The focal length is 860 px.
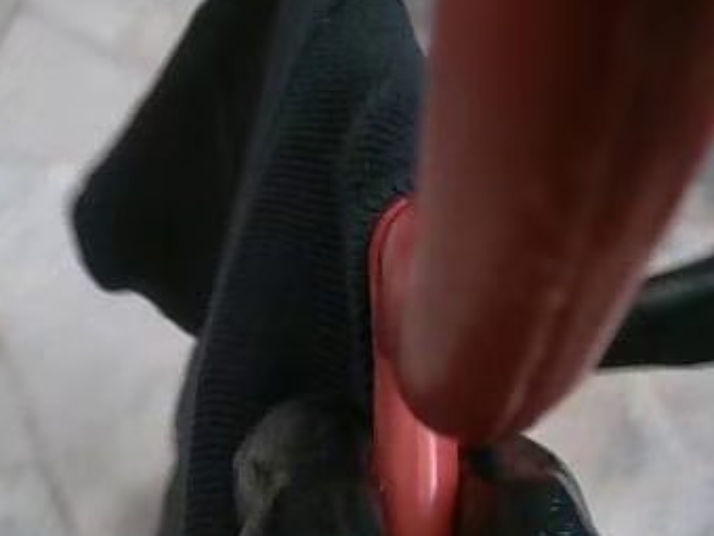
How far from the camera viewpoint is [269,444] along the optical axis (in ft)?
0.260

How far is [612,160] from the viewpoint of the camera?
0.063m

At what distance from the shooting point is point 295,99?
126 mm

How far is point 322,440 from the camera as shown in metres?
0.075

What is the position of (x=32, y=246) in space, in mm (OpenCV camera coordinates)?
(-335, -22, 869)

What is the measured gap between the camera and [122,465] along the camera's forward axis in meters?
0.784

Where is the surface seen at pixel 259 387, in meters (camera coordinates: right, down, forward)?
(-0.013, 0.016, 0.112)

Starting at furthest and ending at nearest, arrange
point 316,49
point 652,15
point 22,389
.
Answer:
point 22,389, point 316,49, point 652,15

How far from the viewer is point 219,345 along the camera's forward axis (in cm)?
12.0

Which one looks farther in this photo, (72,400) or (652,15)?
(72,400)

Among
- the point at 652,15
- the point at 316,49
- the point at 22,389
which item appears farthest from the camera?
the point at 22,389

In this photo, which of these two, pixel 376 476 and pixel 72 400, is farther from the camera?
pixel 72 400

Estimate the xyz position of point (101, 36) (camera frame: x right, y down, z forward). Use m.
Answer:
(-0.298, -0.268, 1.008)

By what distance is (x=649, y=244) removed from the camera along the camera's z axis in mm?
72

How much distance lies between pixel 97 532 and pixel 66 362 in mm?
172

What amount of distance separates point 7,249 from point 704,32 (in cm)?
89.3

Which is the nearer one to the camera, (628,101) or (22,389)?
(628,101)

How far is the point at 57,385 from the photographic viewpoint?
80.8 centimetres

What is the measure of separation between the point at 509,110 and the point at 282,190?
6.2 cm

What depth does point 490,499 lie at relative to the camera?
6.9 cm

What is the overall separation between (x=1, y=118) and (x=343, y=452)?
0.954 metres

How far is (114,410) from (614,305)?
31.11 inches

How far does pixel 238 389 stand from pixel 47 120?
0.903 metres
